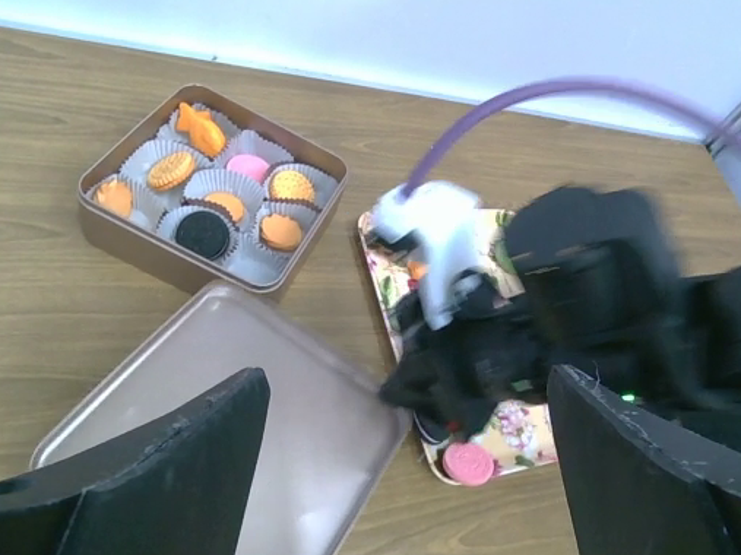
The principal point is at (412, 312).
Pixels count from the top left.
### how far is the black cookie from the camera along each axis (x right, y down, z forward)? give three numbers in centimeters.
(-19.0, -7.0, 51.2)

